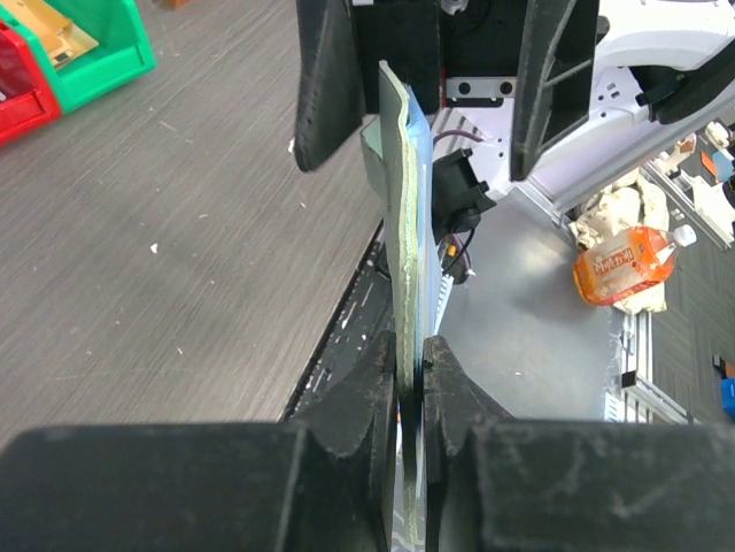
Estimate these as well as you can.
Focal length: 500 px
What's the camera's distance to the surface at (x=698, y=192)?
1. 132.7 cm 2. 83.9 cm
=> 1. 132.7 cm
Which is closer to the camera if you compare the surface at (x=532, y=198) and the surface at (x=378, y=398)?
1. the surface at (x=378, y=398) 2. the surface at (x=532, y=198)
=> 1. the surface at (x=378, y=398)
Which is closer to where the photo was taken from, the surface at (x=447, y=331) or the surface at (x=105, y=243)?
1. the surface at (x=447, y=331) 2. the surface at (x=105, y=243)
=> 2. the surface at (x=105, y=243)
